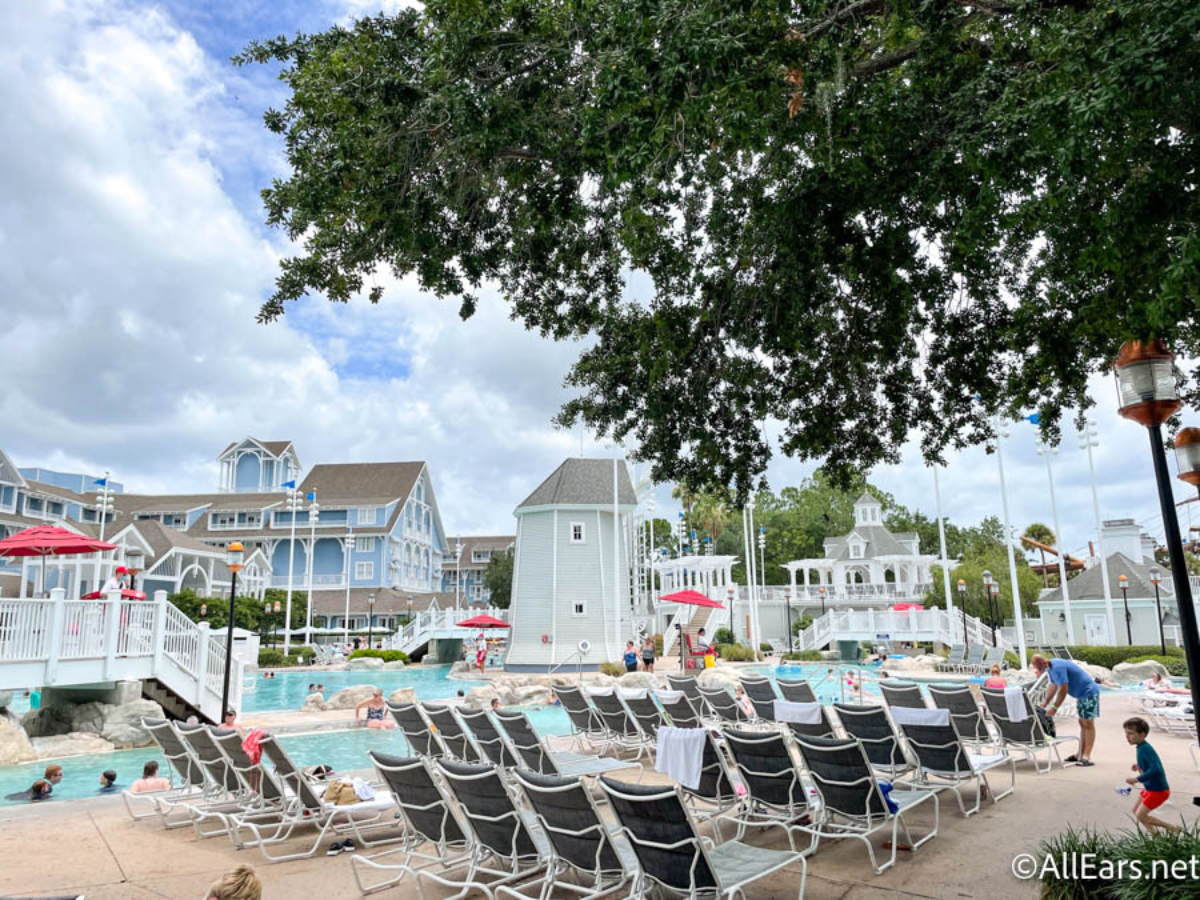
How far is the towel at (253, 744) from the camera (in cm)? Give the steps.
Endpoints: (258, 728), (250, 764)
Actual size ≈ 35.0 cm
Apparent size = sqrt((258 - 250)^2 + (764 - 728)^2) = 37 px
Focal length ≈ 780 px
Distance from the camera = focal length * actual size / apparent size = 780 * 35.0 / 37 = 737.8 cm
